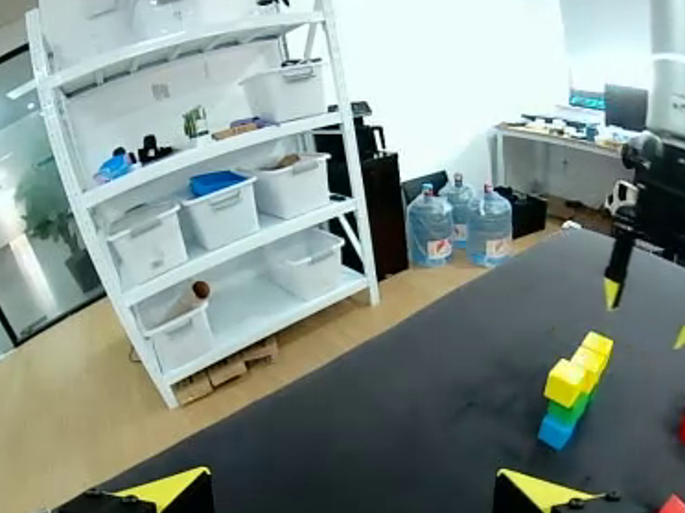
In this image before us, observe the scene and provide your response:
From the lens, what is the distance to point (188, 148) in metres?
1.45

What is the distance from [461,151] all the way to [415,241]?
99.8cm

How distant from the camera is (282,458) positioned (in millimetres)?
370

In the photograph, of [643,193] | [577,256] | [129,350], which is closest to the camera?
[643,193]

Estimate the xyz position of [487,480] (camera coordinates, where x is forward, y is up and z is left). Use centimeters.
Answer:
(30.5, -20.9, -14.0)

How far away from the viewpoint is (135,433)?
4.334 feet

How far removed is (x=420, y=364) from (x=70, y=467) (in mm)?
1581

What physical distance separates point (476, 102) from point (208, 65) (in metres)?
1.91

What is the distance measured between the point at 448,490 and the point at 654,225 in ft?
1.03

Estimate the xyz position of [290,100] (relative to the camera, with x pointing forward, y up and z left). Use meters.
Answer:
(1.441, 0.626, 0.204)

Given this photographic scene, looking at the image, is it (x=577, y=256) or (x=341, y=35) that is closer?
(x=577, y=256)

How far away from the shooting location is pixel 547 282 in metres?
0.61

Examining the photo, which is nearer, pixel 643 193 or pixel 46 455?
pixel 643 193

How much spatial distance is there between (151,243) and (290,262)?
0.63 meters

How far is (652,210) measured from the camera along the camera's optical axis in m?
0.26

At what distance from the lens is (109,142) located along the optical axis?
1488 mm

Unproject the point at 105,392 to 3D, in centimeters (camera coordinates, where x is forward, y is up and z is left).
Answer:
(157.8, -61.5, 118.6)

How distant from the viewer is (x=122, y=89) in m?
1.44

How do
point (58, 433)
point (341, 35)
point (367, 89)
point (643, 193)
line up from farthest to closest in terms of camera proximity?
point (367, 89), point (341, 35), point (58, 433), point (643, 193)

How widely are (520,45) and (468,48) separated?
0.64 metres

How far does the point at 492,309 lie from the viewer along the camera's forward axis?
0.56m

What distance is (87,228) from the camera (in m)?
1.14

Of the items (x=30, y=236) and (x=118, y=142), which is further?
(x=30, y=236)
